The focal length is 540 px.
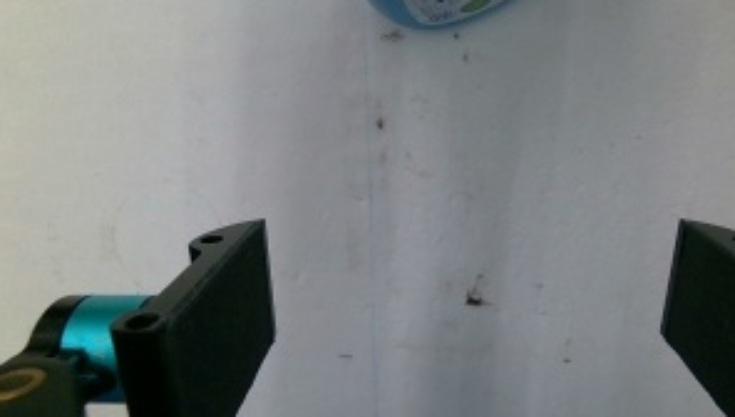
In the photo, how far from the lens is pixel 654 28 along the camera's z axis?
0.585 ft

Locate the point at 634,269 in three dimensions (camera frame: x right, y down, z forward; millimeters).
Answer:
(98, 22, 188)

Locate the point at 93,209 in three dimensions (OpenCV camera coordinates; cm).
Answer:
(-11.3, 0.1, 23.4)

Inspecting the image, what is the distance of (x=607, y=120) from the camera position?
18.5cm

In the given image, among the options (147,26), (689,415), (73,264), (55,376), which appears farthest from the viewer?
(73,264)

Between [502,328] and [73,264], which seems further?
[73,264]

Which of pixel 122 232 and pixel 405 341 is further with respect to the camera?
pixel 122 232

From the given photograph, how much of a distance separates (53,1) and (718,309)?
0.820 ft

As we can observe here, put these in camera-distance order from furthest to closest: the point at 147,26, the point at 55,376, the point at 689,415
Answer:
the point at 147,26 > the point at 689,415 > the point at 55,376

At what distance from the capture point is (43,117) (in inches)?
9.22

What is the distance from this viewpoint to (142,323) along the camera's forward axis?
7.2cm

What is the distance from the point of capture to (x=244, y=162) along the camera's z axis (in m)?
0.217

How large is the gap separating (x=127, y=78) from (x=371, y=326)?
0.137m

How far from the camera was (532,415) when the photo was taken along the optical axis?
20.2 centimetres

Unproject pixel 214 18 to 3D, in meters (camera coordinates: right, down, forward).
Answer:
(-0.057, -0.071, 0.213)

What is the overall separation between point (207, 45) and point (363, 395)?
150mm

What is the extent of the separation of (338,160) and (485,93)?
0.196 feet

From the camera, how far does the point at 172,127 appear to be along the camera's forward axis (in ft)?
0.728

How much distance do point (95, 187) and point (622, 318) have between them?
216 mm

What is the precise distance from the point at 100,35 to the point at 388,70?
115 millimetres

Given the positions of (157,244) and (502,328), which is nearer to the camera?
(502,328)

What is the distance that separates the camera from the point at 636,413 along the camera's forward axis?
0.634 feet

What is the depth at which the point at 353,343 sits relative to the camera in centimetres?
21.5
